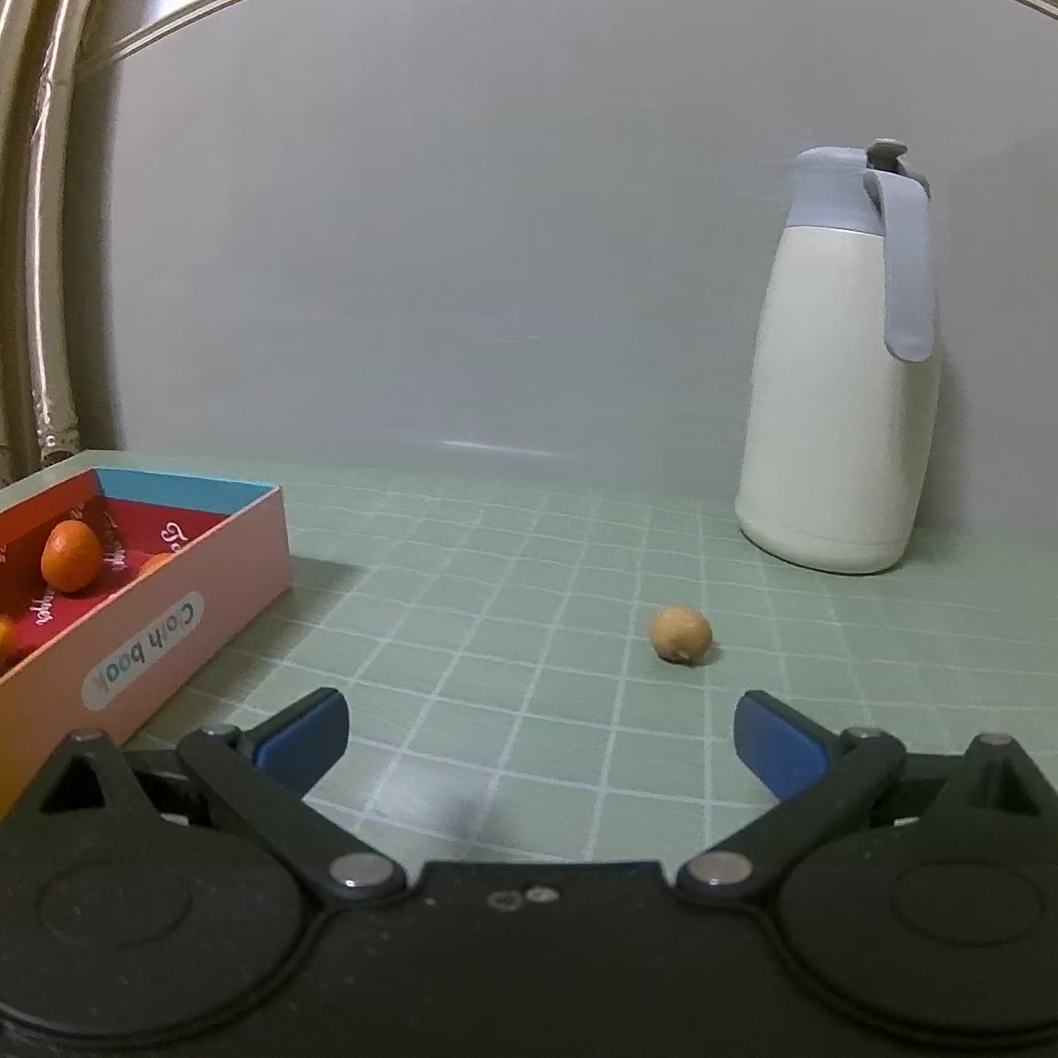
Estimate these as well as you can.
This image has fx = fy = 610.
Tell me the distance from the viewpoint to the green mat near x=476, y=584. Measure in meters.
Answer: 0.340
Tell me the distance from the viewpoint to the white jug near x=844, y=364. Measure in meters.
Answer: 0.310
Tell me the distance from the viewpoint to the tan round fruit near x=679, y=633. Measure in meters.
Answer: 0.265
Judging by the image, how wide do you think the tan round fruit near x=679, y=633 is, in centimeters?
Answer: 3.0
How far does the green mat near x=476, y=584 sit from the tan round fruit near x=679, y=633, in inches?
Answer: 4.9
